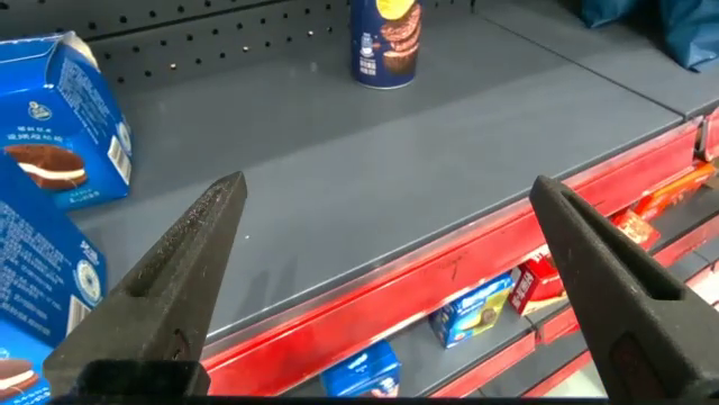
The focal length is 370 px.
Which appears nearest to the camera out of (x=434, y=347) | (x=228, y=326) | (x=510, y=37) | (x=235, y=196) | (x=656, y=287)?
(x=656, y=287)

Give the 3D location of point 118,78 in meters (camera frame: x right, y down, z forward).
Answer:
(-0.223, -0.120, 0.340)

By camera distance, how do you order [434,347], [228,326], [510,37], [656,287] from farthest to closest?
[434,347] > [510,37] > [228,326] > [656,287]

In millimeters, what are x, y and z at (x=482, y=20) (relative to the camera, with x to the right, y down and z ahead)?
(142, -213, 418)

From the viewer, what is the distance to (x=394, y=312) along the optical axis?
22.3 centimetres

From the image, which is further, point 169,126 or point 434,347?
point 434,347

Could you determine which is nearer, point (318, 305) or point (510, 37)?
point (318, 305)

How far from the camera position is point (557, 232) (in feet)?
0.349

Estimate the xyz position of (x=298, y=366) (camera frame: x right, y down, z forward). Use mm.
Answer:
(-34, 89, 207)

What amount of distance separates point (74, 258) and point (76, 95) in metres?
0.101

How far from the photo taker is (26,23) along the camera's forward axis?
29.6 cm

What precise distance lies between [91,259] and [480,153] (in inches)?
10.13

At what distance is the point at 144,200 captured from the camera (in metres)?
0.252

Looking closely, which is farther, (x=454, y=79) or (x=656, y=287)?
(x=454, y=79)

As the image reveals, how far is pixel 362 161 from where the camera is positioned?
0.901 ft

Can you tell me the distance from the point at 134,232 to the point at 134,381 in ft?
0.668

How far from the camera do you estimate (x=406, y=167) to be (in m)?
0.268

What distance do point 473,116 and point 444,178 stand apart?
0.076 meters

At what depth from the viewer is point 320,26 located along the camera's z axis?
1.280ft

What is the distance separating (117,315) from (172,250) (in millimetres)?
20

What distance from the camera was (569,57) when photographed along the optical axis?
1.189 feet

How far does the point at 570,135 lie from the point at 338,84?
0.654 ft

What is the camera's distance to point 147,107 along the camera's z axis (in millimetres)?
324
